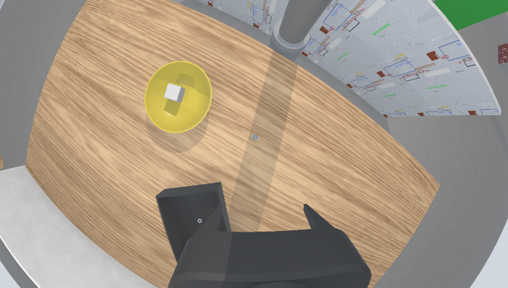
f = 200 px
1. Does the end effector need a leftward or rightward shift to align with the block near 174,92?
Left.
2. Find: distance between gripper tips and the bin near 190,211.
About 0.362 m.
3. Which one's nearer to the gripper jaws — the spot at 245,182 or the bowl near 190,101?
The spot at 245,182.
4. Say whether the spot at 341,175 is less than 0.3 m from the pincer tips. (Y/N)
N.
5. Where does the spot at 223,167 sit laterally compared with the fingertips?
Left: 0.075 m.
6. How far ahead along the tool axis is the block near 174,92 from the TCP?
About 0.271 m.
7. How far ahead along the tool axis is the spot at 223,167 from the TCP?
About 0.293 m.
